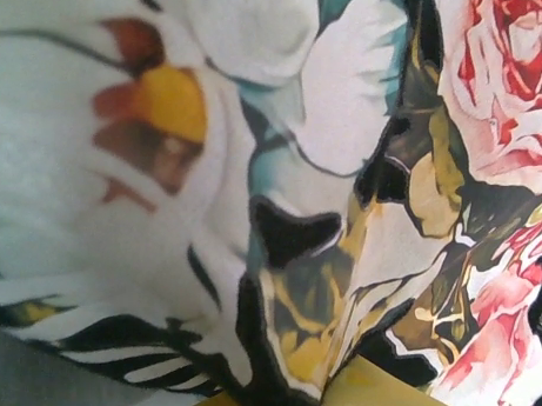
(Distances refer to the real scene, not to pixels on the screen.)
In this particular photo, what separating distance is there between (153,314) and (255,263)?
0.013 metres

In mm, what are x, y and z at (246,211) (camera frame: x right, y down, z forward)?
(-3, 1, 51)

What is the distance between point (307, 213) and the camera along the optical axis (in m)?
0.055

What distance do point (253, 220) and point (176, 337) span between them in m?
0.016

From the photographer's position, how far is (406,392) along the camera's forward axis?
75 millimetres

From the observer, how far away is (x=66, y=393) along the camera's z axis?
0.085 m

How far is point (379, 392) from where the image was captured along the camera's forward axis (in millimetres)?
74

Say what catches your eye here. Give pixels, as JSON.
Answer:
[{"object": "cloth", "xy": [490, 107]}]

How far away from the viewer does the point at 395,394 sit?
7.4cm

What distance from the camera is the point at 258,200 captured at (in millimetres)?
51

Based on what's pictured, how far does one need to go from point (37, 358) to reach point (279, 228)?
0.180 feet

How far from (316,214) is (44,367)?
0.059 meters

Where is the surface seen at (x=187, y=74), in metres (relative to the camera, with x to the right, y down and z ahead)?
(-0.008, -0.012, 0.045)

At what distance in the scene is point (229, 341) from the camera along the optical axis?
0.055m

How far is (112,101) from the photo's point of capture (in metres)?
0.043
